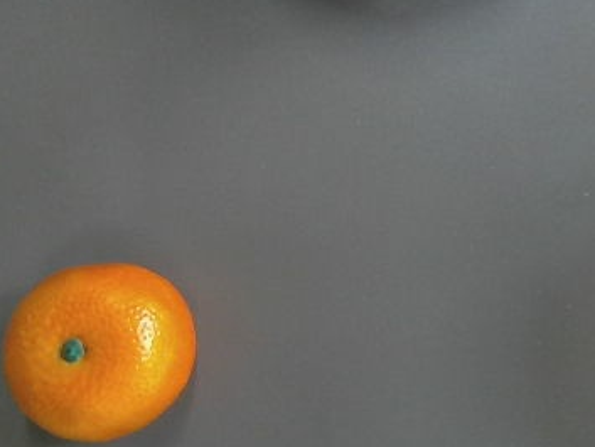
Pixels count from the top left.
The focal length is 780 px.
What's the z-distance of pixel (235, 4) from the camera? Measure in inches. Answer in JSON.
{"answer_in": 14.8}
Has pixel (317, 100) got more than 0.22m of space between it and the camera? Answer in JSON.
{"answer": true}
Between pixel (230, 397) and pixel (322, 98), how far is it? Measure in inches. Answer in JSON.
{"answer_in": 5.6}
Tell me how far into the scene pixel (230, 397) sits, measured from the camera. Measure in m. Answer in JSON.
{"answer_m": 0.353}
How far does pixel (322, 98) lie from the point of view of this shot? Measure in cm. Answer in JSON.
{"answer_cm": 36.6}
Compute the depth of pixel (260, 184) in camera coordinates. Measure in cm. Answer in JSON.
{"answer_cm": 36.4}
